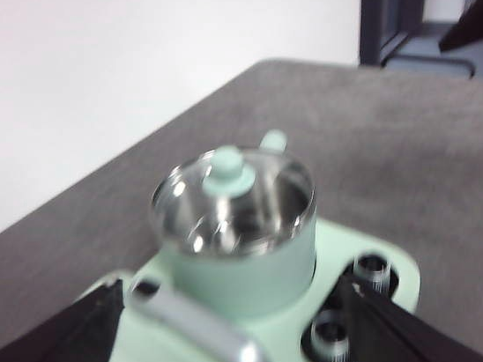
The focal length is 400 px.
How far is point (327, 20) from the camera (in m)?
1.312
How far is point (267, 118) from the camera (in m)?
0.807
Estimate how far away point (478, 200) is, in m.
0.533
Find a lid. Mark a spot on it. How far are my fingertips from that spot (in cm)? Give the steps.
Where the fingertips would meet: at (234, 288), depth ≈ 12.3 cm
Lid: at (235, 201), depth ≈ 37.9 cm
Forward = object depth − fingertip depth = 37.9 − 12.3 = 25.6 cm
Right of the fingertips ≈ 0.3 cm
Down from the fingertips ≈ -2.1 cm
Straight-line distance = √(forward² + right² + down²) = √(25.6² + 0.3² + (-2.1)²) = 25.7 cm
